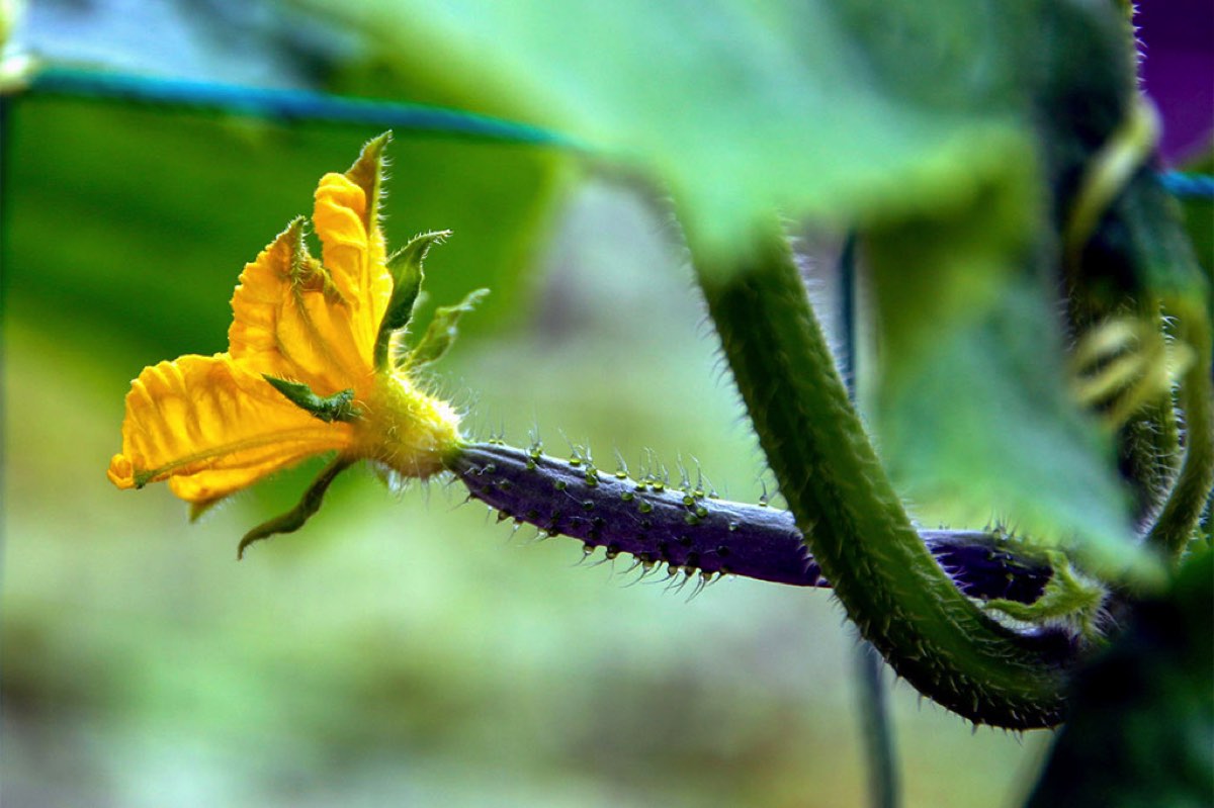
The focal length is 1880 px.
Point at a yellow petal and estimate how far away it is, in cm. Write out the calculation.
Location: (212, 430)
Opposite edges: (122, 430), (348, 430)
Apparent size = 348 - 122 = 226 px
Real size ~ 1.7 cm
Distance = focal length * real size / apparent size = 1880 * 1.7 / 226 = 14.1 cm
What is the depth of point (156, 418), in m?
0.14
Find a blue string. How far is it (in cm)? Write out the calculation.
Location: (291, 105)
Opposite edges: (34, 77), (578, 145)
Apparent size = sqrt((578 - 34)**2 + (145 - 77)**2) = 548 px
Real size ~ 6.1 cm
Distance = focal length * real size / apparent size = 1880 * 6.1 / 548 = 20.9 cm
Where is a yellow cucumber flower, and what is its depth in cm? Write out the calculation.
Location: (301, 366)
Opposite edges: (174, 490), (443, 236)
Apparent size = sqrt((443 - 174)**2 + (490 - 236)**2) = 370 px
Real size ~ 2.8 cm
Distance = focal length * real size / apparent size = 1880 * 2.8 / 370 = 14.2 cm
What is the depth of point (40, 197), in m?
0.25
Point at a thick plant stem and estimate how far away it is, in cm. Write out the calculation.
Location: (867, 509)
Opposite edges: (706, 257), (1009, 727)
Apparent size = sqrt((1009 - 706)**2 + (727 - 257)**2) = 559 px
Real size ~ 3.7 cm
Distance = focal length * real size / apparent size = 1880 * 3.7 / 559 = 12.4 cm
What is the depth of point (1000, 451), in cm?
9.6
